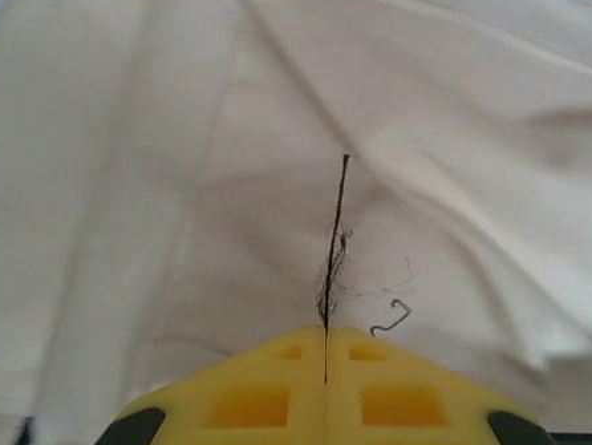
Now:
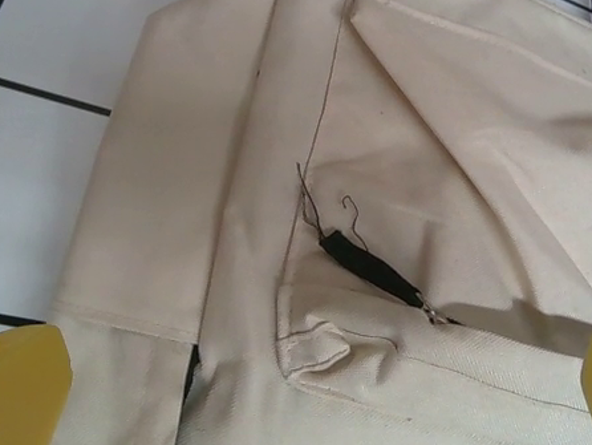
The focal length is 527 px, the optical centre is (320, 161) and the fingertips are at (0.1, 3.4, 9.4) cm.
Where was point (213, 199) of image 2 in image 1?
[71, 227]
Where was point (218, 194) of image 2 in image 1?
[79, 219]
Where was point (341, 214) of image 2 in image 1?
[232, 246]
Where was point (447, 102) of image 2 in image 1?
[376, 103]
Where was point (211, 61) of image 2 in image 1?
[76, 52]
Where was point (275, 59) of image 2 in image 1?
[153, 50]
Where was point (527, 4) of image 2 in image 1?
out of view
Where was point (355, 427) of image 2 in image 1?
out of view
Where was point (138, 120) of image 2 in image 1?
out of view
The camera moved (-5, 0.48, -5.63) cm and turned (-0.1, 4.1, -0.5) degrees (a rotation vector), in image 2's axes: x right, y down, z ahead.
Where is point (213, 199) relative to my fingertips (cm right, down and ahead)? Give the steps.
Same point in image 1: (71, 227)
Lens distortion: small
Corrected for the turn = (71, 227) rotated by (0.1, -4.1, 0.5) degrees = (23, 226)
Disparity in x = 23 − 213 = -190 px
Pixels from centre = 23 − 320 = -297 px
Depth = (focal length × move right − pixels from centre × move ahead) / disparity = (527 × (-5) − (-297) × (-5.63)) / (-190) = (-2635 − 1672.11) / (-190) = -4307.11 / (-190) = 22.7 cm
Right of the camera = (x − centre x) × depth / focal length = (213 − 320) × 22.7 / 527 = -4.6 cm
Down from the camera = (y − centre y) × depth / focal length = (199 − 161) × 22.7 / 527 = 1.6 cm
Offset = (right, down, depth) − fingertips = (-4.6, 1.6, 22.7) − (0.1, 3.4, 9.4) = (-4.7, -1.8, 13.3) cm
Between the fingers? no
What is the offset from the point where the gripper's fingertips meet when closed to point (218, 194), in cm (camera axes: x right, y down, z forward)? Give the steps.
Same point in image 1: (79, 219)
Lens distortion: small
Corrected for the turn = (79, 219) rotated by (0.1, -4.1, 0.5) degrees = (31, 218)
Disparity in x = 31 − 218 = -187 px
Pixels from centre = 31 − 320 = -289 px
Depth = (focal length × move right − pixels from centre × move ahead) / disparity = (527 × (-5) − (-289) × (-5.63)) / (-187) = (-2635 − 1627.07) / (-187) = -4262.07 / (-187) = 22.8 cm
Right of the camera = (x − centre x) × depth / focal length = (218 − 320) × 22.8 / 527 = -4.4 cm
Down from the camera = (y − centre y) × depth / focal length = (194 − 161) × 22.8 / 527 = 1.4 cm
Offset = (right, down, depth) − fingertips = (-4.4, 1.4, 22.8) − (0.1, 3.4, 9.4) = (-4.5, -2.0, 13.4) cm
Between the fingers? no
